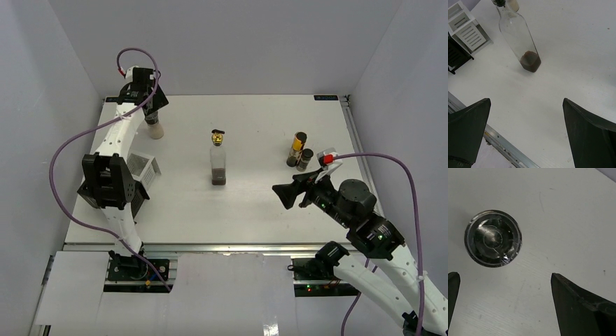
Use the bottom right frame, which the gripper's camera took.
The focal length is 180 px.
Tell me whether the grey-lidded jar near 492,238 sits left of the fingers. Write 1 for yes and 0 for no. 1
